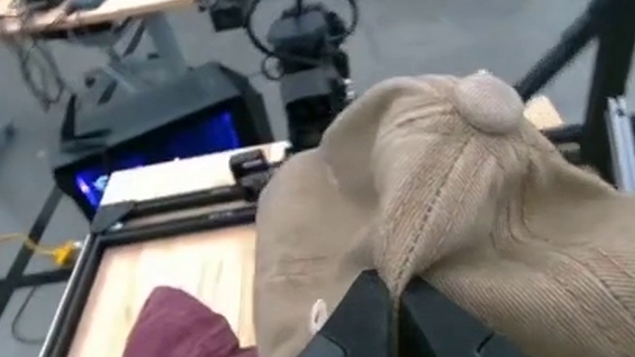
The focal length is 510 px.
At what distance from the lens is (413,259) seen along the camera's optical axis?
0.103 metres

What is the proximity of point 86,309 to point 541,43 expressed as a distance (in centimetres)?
252.2

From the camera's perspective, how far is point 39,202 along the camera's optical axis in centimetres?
245.1

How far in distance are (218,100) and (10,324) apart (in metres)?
1.247

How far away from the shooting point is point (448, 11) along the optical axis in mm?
2992

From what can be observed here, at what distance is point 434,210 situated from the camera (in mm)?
109

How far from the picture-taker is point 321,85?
0.469 meters

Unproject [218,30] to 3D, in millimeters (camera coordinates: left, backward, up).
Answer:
(359, -1909, 538)

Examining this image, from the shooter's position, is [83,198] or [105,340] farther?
[83,198]

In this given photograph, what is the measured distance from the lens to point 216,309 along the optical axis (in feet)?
2.117

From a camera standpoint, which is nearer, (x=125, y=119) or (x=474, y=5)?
(x=125, y=119)

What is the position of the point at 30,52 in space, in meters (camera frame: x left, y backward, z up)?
(1.080, -1.997, 0.472)

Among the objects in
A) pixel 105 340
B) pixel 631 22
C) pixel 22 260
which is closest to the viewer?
pixel 631 22

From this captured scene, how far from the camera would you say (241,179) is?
1.673 ft

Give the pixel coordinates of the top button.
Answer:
(485,99)

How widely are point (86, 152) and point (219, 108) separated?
1.159 ft

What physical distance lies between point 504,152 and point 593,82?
23.99 inches

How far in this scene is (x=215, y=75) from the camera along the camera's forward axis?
151.6 centimetres
